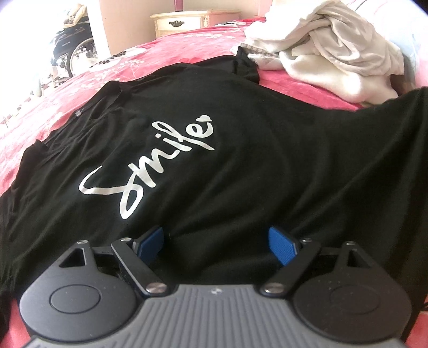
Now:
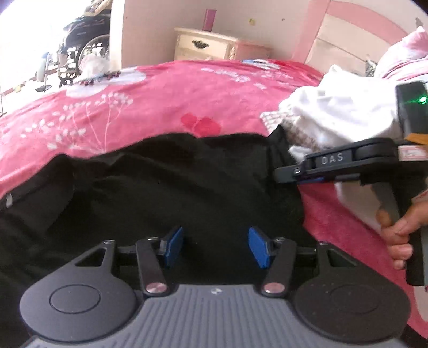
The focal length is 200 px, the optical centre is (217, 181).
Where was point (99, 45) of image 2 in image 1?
[85, 49]
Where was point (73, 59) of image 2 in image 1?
[64, 68]
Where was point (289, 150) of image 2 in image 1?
[248, 56]
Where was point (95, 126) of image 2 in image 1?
[125, 75]
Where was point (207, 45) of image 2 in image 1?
[183, 22]
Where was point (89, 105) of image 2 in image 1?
[114, 70]
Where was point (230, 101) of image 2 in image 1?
[209, 48]
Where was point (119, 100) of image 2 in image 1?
[134, 62]
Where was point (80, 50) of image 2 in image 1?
[69, 59]
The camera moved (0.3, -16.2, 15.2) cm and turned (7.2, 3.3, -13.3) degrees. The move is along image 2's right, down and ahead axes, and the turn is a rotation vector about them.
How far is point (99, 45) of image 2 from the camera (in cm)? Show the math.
Match in image 1: (85, 49)
Lens distortion: too large to triangulate
Depth ≈ 115.3 cm
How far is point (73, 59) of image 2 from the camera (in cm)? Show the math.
Match in image 1: (64, 68)
Lens distortion: too large to triangulate
Depth ≈ 116.4 cm
